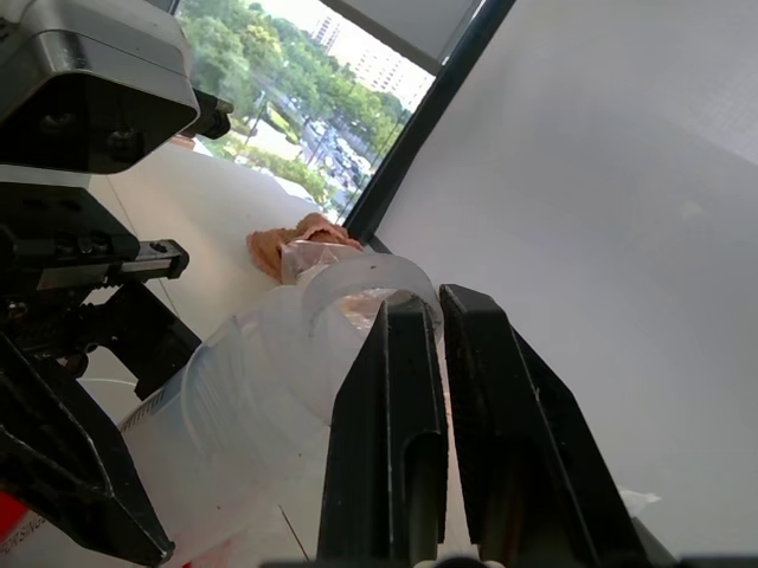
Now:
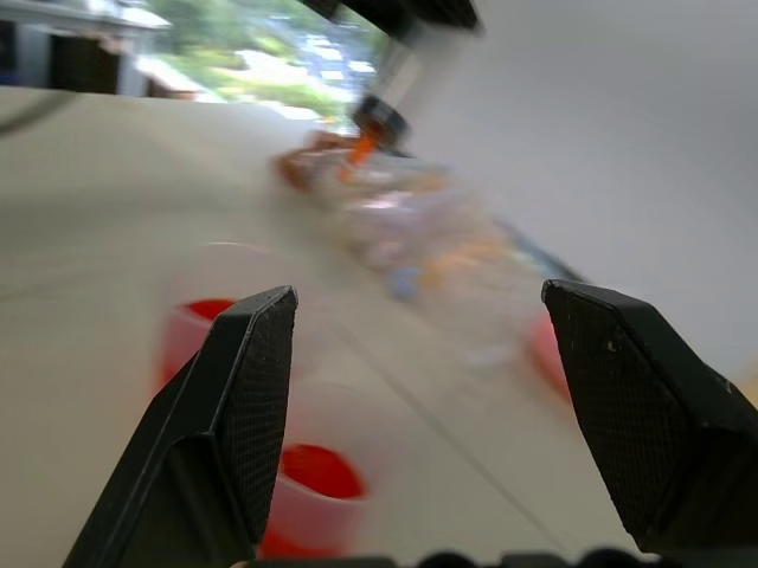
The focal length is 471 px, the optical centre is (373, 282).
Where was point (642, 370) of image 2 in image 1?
on the gripper
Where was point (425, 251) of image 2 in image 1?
hidden
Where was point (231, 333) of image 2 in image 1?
on the gripper
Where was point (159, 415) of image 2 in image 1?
on the gripper
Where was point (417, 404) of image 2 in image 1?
out of view
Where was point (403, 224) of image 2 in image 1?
hidden
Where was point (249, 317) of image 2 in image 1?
on the gripper
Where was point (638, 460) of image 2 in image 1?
on the gripper
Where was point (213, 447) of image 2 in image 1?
on the gripper
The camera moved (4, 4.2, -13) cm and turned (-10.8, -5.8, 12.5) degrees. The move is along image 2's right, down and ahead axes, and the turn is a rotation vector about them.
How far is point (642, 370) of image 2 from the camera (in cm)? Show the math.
In image 1: it moves with the camera, so can't triangulate
Depth by eye ≈ 6.7 cm
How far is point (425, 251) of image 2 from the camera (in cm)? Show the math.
In image 1: hidden, so can't triangulate
Depth by eye ≈ 56.2 cm
